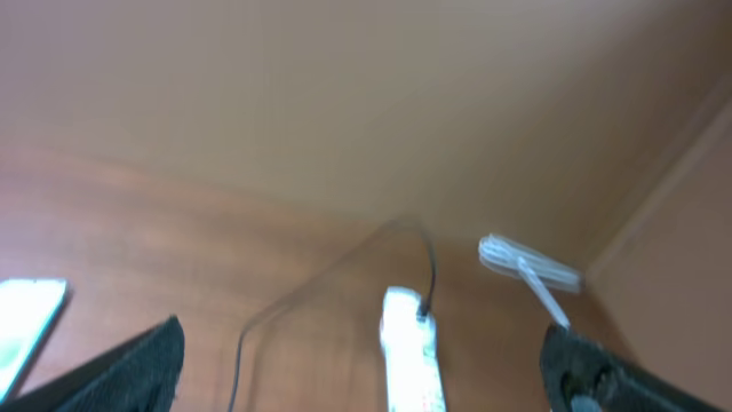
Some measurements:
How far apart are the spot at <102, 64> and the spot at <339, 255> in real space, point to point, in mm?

approx. 489mm

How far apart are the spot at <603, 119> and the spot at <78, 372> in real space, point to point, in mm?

approx. 715mm

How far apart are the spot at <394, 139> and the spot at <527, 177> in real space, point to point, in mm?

approx. 252mm

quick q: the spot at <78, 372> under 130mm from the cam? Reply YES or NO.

YES

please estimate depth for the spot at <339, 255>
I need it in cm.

approx. 63.3cm

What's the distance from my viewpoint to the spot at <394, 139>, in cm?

approx. 63.7cm

